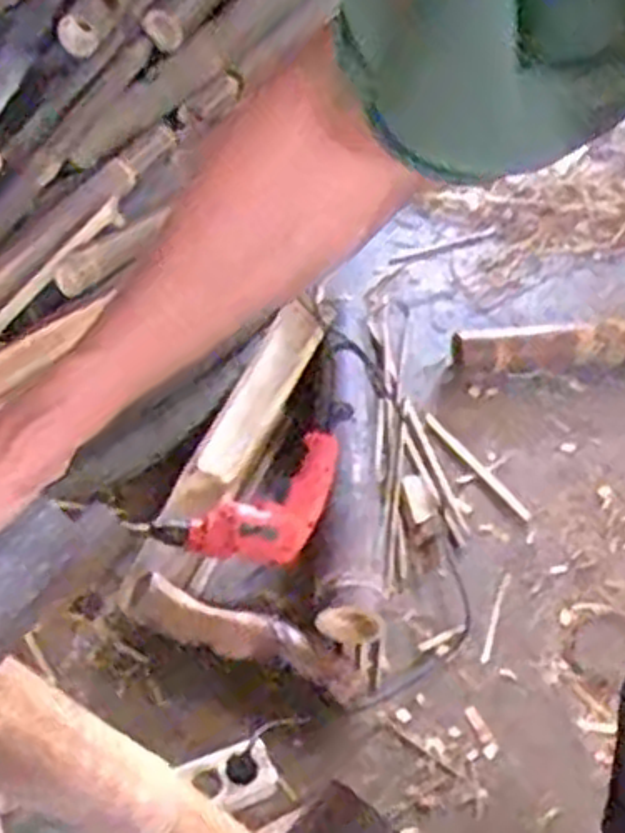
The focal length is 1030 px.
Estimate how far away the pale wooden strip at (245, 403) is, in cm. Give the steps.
Opposite edges: (309, 300), (178, 517)
True size ≈ 34.9 cm
Size in pixels = √((309 − 178)² + (517 − 300)²) = 253 px
Distance from the camera = focal length × true size / size in pixels = 1030 × 34.9 / 253 = 142.1 cm
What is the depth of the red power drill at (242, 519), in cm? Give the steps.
Opposite edges: (139, 534), (334, 436)
True size ≈ 28.3 cm
Size in pixels = √((334 − 139)² + (534 − 436)²) = 218 px
Distance from the camera = focal length × true size / size in pixels = 1030 × 28.3 / 218 = 133.7 cm
